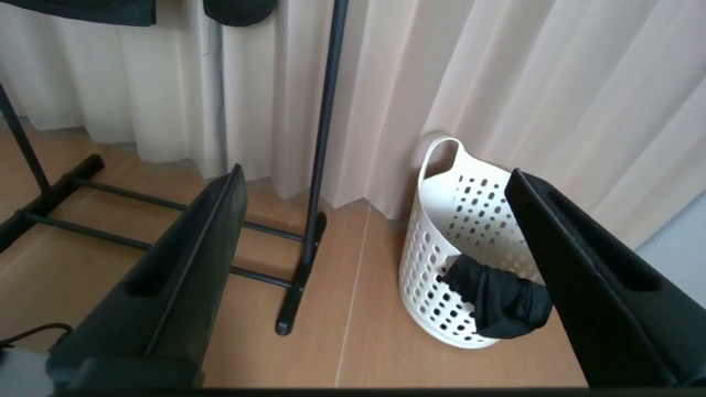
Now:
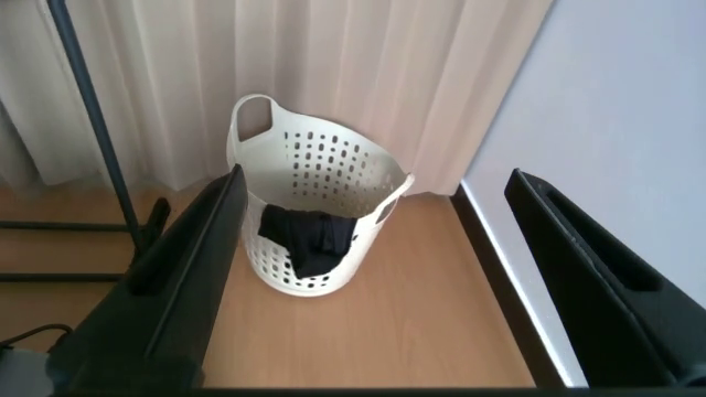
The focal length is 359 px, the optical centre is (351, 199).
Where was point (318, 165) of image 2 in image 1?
[481, 212]
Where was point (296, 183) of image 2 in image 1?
[453, 225]
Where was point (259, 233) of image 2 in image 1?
[440, 278]
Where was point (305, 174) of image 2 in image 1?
[464, 218]
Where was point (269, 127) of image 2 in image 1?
[449, 168]
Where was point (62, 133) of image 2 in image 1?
[256, 140]
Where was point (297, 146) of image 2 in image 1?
[467, 190]
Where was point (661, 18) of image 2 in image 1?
out of view
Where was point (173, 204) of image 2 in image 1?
[329, 220]
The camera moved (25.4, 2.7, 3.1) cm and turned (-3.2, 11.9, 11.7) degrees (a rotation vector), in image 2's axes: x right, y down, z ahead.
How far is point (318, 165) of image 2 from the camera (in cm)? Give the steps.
In image 1: (481, 212)
Lens distortion: small
Without the rotation = (481, 212) rotated by (3.2, -11.9, -11.7) degrees = (400, 174)
Shift in x = 400 - 318 = 82 px
Pixels from centre = 400 - 351 = 49 px
Depth = (focal length × move right - pixels from centre × move ahead) / shift = (359 × 25.4 - 49 × 3.1) / 82 = (9118.6 - 151.9) / 82 = 8966.7 / 82 = 109.4 cm
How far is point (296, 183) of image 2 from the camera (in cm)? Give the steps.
In image 1: (453, 225)
Lens distortion: small
Without the rotation = (453, 225) rotated by (3.2, -11.9, -11.7) degrees = (377, 191)
Shift in x = 377 - 296 = 81 px
Pixels from centre = 377 - 351 = 26 px
Depth = (focal length × move right - pixels from centre × move ahead) / shift = (359 × 25.4 - 26 × 3.1) / 81 = (9118.6 - 80.6) / 81 = 9038 / 81 = 111.6 cm
